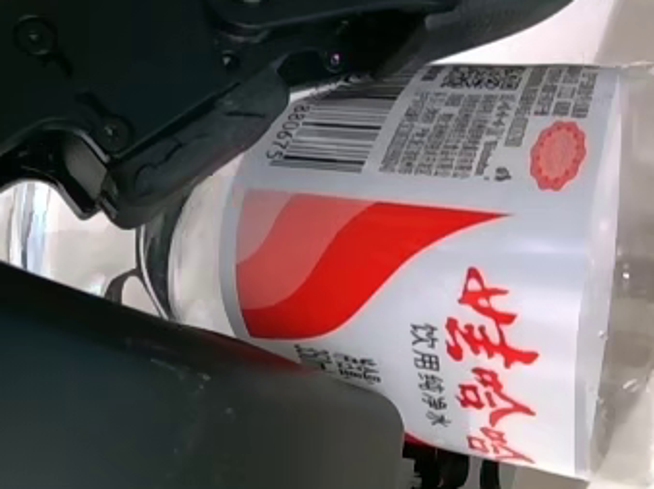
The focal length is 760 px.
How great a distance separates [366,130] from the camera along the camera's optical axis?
9.6 centimetres

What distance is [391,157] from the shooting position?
0.305 feet

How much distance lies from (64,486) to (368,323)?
43 millimetres

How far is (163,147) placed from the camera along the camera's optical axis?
81 millimetres

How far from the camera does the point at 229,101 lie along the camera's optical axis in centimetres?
8.4

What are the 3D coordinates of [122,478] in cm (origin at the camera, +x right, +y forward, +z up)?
(-1.7, 6.4, -1.9)

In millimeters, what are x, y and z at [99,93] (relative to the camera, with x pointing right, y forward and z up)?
(-23, 76, 15)

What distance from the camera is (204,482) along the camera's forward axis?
7.0 centimetres

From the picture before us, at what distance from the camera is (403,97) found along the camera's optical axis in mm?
98

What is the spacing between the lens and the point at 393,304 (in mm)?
91

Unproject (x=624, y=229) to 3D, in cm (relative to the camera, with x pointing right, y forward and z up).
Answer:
(3.3, 8.2, 0.2)

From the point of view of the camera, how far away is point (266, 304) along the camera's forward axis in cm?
10.0

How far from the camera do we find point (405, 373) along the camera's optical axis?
9.5cm

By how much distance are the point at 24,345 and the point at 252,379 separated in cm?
2.4
